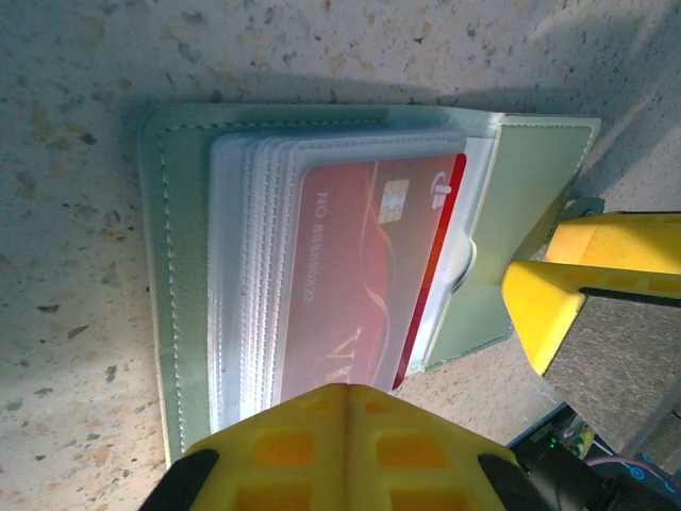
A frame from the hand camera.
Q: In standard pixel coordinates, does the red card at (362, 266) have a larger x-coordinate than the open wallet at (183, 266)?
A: yes
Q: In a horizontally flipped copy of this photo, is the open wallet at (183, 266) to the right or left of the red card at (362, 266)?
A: right
